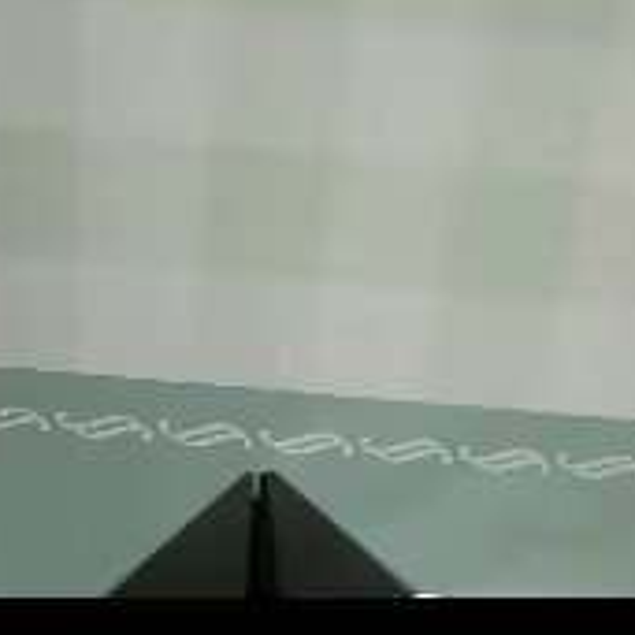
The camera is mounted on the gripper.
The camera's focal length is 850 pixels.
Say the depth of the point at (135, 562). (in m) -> 0.325 metres.
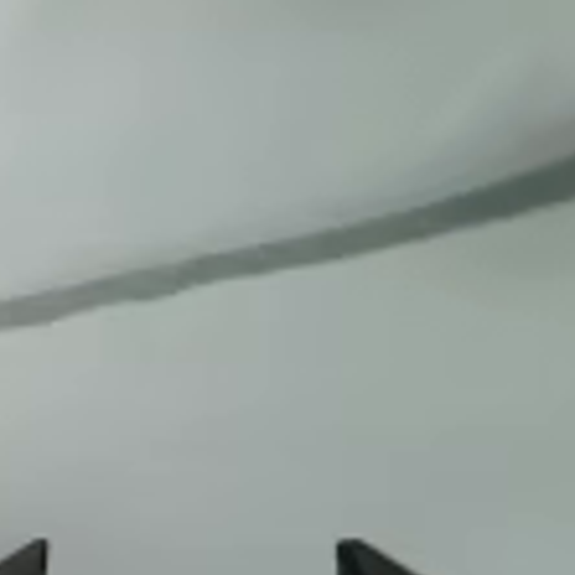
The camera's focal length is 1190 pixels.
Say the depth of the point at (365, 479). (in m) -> 0.289 metres.
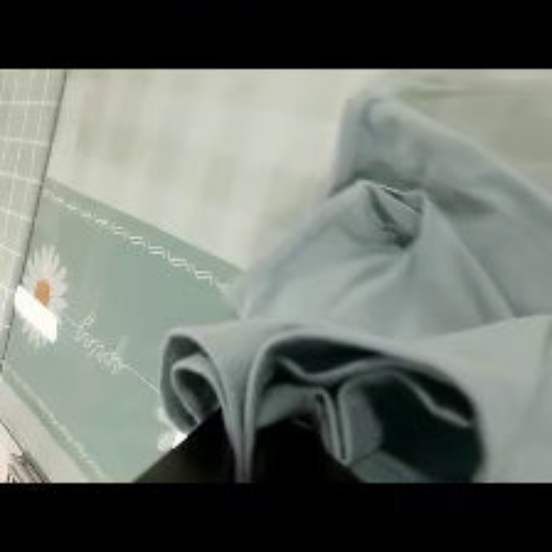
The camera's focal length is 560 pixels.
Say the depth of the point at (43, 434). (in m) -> 0.688 metres.
